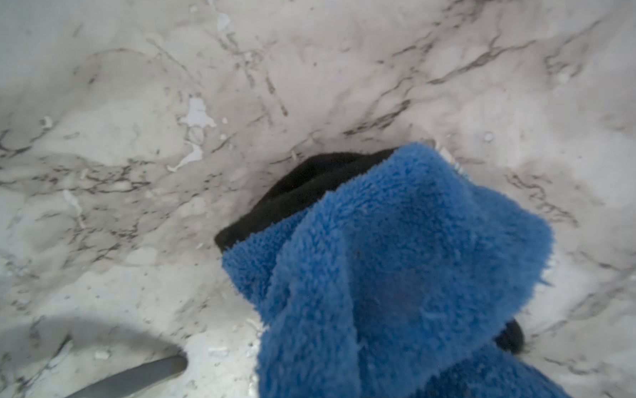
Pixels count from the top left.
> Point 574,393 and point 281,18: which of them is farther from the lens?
Point 574,393.
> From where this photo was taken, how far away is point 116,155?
Approx. 96 millimetres.
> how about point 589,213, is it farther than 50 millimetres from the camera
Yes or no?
Yes.
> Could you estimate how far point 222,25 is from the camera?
Approx. 93 millimetres.
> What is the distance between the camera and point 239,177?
Approx. 99 millimetres.
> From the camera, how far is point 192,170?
Approx. 98 millimetres.
